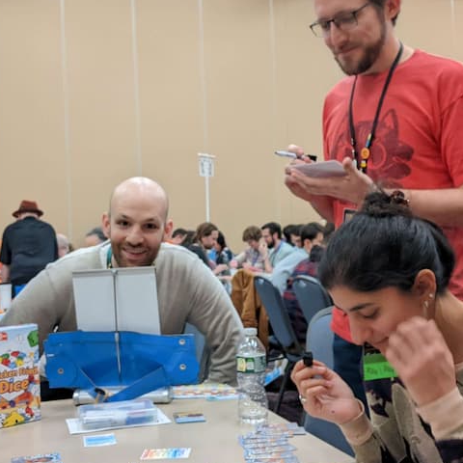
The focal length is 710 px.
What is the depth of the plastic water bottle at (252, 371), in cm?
210.4
